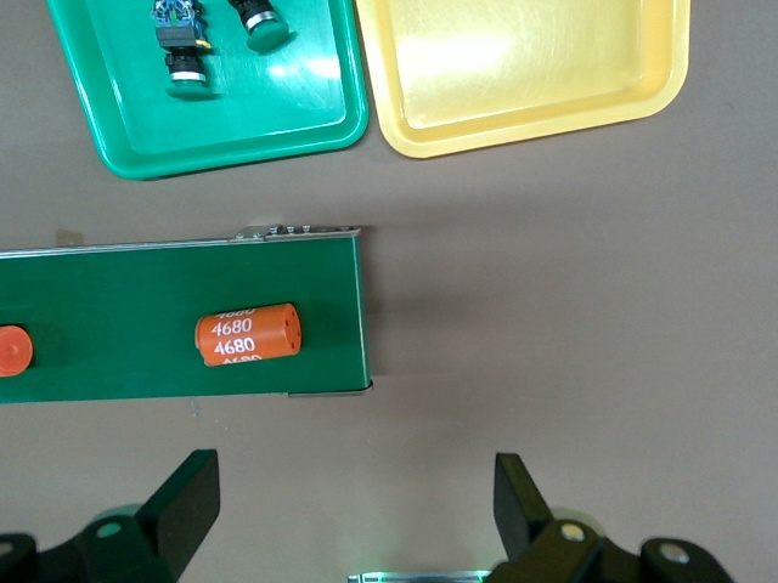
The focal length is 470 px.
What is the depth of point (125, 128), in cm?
44.3
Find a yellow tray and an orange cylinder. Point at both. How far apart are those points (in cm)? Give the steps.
Yellow tray: pixel (468, 75), depth ≈ 42.2 cm
Orange cylinder: pixel (249, 334), depth ≈ 40.5 cm
Offset in the image plane ≈ 30.1 cm
Depth offset = 42.2 − 40.5 = 1.7 cm
Total distance = √(offset in the image plane² + depth offset²) = √(30.1² + 1.7²) = 30.1 cm
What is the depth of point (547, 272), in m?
0.483
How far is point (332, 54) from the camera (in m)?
0.419
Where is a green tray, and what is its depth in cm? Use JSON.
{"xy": [110, 312], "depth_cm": 42.9}
